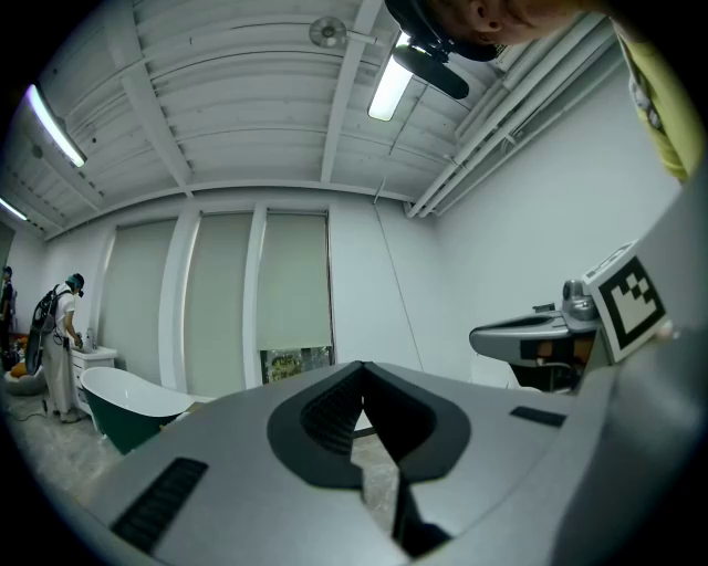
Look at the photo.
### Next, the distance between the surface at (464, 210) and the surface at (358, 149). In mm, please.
Roughly 1446 mm in a straight line.

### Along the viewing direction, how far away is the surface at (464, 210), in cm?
Its depth is about 179.8 cm.

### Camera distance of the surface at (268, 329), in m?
Somewhere near 1.485 m.

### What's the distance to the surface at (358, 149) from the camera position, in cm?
It's 149.9 cm away.

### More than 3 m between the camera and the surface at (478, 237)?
no

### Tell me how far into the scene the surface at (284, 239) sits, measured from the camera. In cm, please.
Maybe 177.4 cm.

